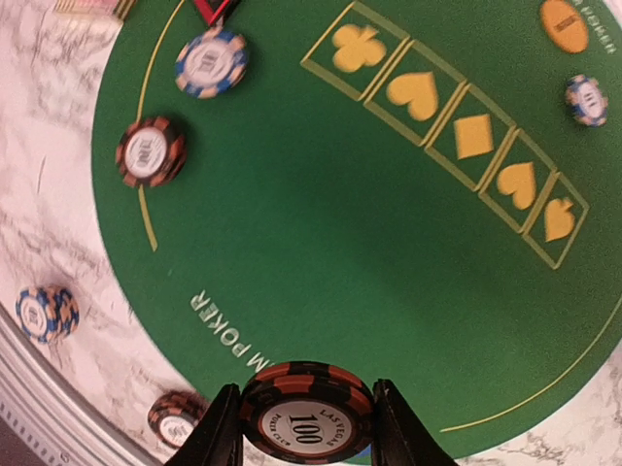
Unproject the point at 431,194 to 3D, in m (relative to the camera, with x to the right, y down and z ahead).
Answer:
(0.077, -0.021, 0.189)

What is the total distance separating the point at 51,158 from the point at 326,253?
0.676 feet

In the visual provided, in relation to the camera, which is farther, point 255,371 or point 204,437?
point 255,371

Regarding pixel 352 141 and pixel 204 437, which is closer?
pixel 204 437

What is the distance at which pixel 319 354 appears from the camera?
198 mm

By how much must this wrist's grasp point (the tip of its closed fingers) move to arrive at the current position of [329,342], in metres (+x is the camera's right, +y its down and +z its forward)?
(0.015, 0.017, 0.103)

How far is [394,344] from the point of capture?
0.647ft

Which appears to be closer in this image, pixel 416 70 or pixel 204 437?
pixel 204 437

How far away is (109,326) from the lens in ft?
0.656

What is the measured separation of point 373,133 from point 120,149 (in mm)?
149

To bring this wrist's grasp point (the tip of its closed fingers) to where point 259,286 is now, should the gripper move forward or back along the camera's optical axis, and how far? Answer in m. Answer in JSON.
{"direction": "forward", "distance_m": 0.101}

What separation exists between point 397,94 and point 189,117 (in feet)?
0.413

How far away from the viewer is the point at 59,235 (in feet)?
0.640

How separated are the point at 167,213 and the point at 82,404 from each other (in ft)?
0.605

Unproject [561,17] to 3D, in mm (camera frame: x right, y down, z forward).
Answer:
(207, -171, 174)

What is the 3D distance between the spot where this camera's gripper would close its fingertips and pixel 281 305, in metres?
0.103

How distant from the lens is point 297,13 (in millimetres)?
180

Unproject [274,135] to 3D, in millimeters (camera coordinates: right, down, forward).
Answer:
(-17, -55, 187)

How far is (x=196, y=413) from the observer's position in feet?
0.634

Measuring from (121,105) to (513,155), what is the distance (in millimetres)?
258

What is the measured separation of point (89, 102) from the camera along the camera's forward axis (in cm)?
18.7

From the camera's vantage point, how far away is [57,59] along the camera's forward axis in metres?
0.184

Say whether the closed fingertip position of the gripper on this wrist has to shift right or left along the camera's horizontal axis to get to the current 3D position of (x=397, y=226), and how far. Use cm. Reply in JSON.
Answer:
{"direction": "right", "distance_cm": 5.4}

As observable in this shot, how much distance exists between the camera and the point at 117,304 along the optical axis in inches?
7.82

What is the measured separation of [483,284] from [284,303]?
0.128 metres
